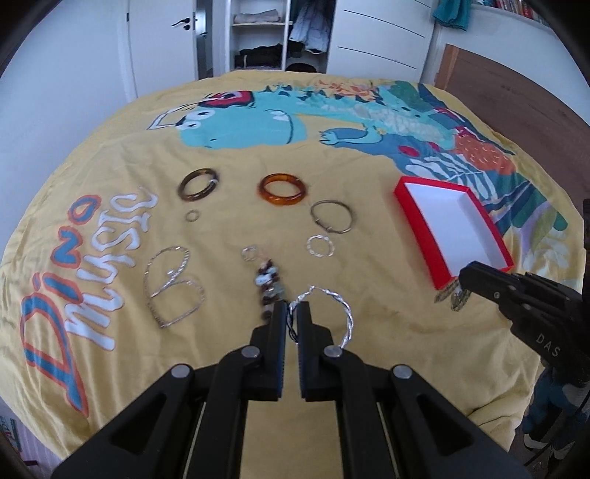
Q: Locate a bed with one point.
A: (387, 321)
